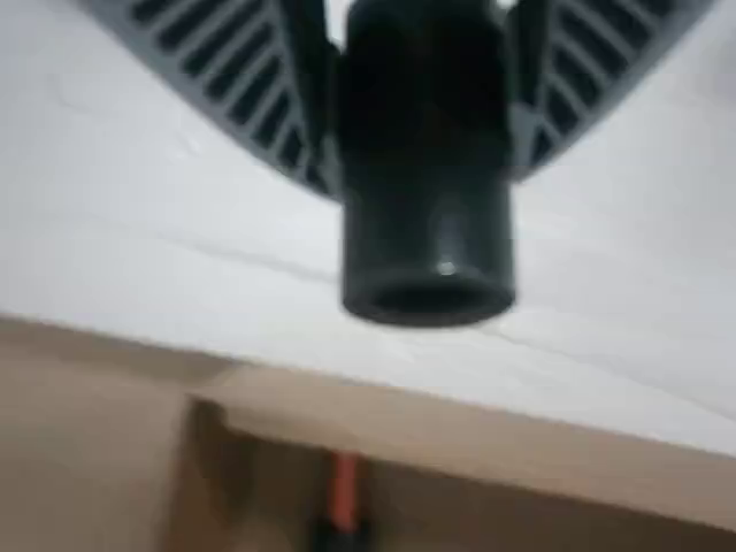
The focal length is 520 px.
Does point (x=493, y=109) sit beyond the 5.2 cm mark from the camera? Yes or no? Yes.
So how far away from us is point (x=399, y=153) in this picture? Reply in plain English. Roughly 10.5 cm from the viewpoint.
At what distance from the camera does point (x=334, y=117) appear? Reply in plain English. Approximately 11.6 cm.
